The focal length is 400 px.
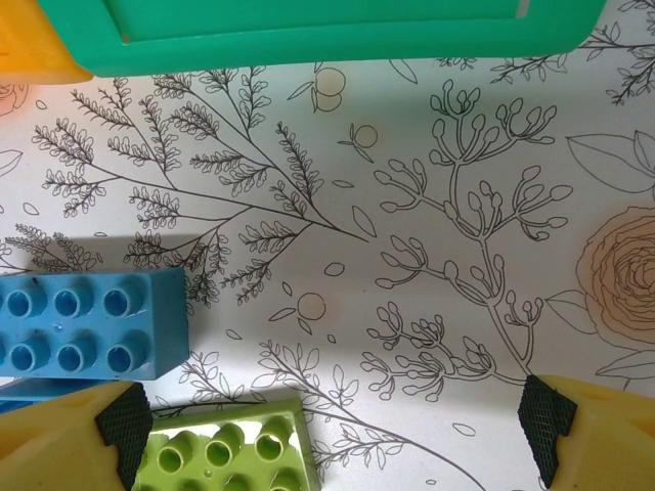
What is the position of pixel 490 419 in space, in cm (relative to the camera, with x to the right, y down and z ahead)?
(4.8, 5.2, 11.8)

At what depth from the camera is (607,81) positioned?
110 mm

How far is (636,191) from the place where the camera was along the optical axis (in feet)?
0.359

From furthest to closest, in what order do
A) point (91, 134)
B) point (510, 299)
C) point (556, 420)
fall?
1. point (91, 134)
2. point (510, 299)
3. point (556, 420)

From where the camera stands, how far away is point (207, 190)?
0.130 meters

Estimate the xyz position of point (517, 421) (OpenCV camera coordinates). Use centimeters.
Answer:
(5.5, 5.2, 11.6)

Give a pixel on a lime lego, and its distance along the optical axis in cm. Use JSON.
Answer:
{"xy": [230, 450], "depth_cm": 11.6}

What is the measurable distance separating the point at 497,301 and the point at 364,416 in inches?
2.12

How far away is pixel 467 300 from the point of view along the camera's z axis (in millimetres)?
118

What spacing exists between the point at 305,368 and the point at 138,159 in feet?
0.292

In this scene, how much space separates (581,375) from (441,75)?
0.096 metres

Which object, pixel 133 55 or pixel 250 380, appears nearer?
pixel 133 55

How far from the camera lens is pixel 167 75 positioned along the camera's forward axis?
0.131 m

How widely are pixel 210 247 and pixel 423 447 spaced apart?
0.092 metres

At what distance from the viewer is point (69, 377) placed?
11.9 cm

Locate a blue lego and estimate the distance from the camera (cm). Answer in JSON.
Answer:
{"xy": [92, 322], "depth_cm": 11.7}

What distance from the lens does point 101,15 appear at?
0.290ft

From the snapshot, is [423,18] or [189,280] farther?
[189,280]

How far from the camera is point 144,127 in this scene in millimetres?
133
